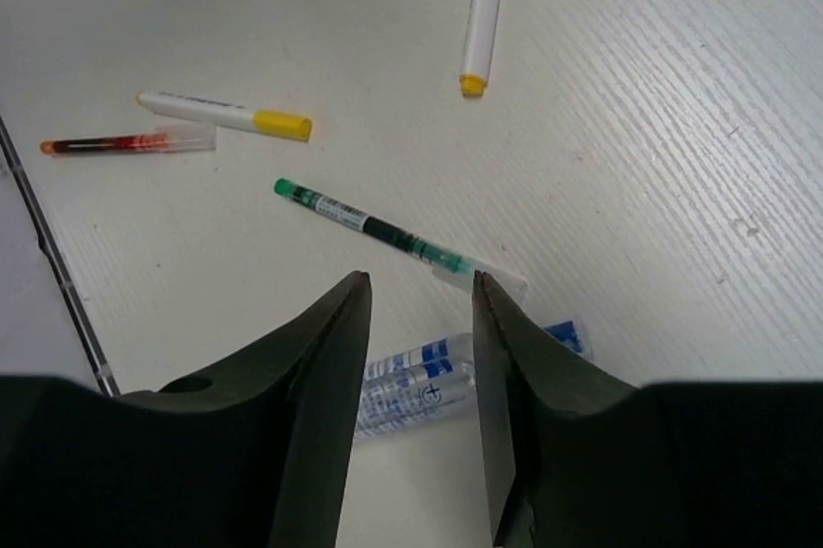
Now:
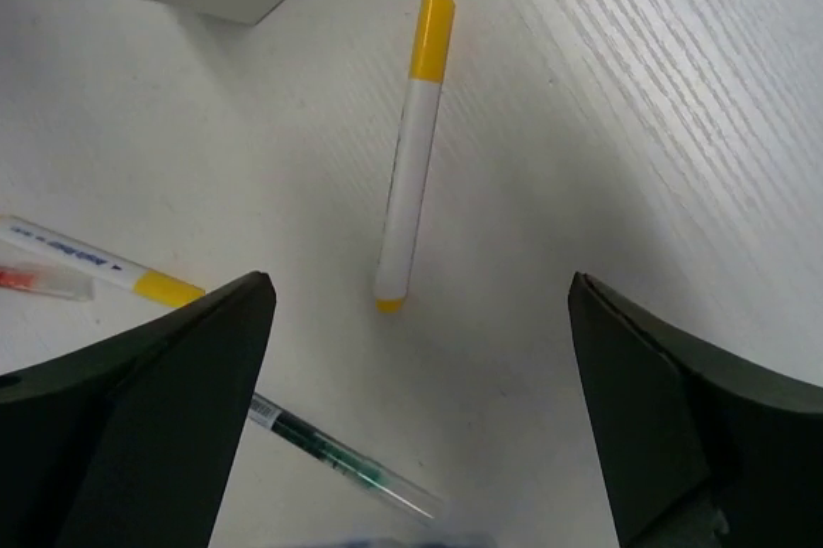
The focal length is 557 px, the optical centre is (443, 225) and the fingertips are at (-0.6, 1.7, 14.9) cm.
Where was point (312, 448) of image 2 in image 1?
[399, 242]
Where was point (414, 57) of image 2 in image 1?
out of view
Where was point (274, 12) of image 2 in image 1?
out of view
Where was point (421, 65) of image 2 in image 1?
out of view
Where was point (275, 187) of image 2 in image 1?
[378, 18]
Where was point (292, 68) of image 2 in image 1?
out of view
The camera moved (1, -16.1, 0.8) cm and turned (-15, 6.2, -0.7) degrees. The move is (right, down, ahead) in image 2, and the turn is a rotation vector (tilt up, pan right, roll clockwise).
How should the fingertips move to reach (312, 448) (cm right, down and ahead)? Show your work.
In image 1: (399, 242)
Lens distortion: small
Corrected for the turn = (399, 242) rotated by (15, -6.2, 0.7) degrees = (336, 92)
Shift in y = 92 − 448 = -356 px
Pixels from centre = 92 − 225 = -133 px
Depth = (focal length × move down − pixels from centre × move ahead) / shift = (557 × (-16.1) − (-133) × 0.8) / (-356) = (-8967.7 − (-106.4)) / (-356) = -8861.3 / (-356) = 24.9 cm
Right of the camera = (x − centre x) × depth / focal length = (312 − 443) × 24.9 / 557 = -5.9 cm
Down from the camera = (y − centre y) × depth / focal length = (448 − 225) × 24.9 / 557 = 10.0 cm
Offset = (right, down, depth) − fingertips = (-5.9, 10.0, 24.9) − (-0.6, 1.7, 14.9) = (-5.3, 8.3, 10.0) cm
Between the fingers? no
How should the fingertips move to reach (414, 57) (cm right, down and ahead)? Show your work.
In image 1: out of view, so can't triangulate
Depth ≈ 20.3 cm
Right of the camera = (x − centre x) × depth / focal length = (414 − 443) × 20.3 / 557 = -1.1 cm
Down from the camera = (y − centre y) × depth / focal length = (57 − 225) × 20.3 / 557 = -6.1 cm
Offset = (right, down, depth) − fingertips = (-1.1, -6.1, 20.3) − (-0.6, 1.7, 14.9) = (-0.5, -7.8, 5.4) cm
Between the fingers? no
